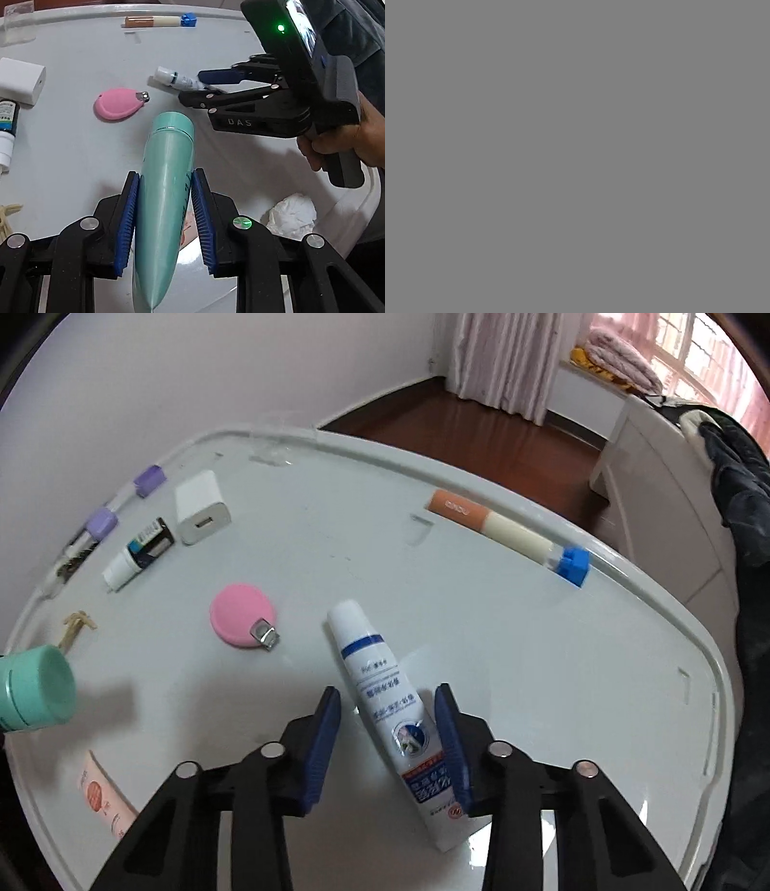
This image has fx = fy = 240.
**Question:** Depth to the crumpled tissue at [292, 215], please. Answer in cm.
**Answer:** About 21.5 centimeters.

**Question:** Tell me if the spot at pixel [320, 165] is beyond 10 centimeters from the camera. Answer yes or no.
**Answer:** Yes.

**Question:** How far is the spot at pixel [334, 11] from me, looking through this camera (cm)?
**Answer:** About 36.0 centimeters.

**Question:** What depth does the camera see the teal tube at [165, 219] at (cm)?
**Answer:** About 10.1 centimeters.

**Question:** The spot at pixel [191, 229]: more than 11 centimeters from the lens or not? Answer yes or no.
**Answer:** Yes.

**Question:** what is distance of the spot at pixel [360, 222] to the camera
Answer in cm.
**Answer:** About 28.2 centimeters.

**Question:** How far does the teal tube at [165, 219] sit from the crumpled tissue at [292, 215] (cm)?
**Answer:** About 15.9 centimeters.

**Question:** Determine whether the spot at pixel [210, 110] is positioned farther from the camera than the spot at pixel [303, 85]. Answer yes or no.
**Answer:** Yes.

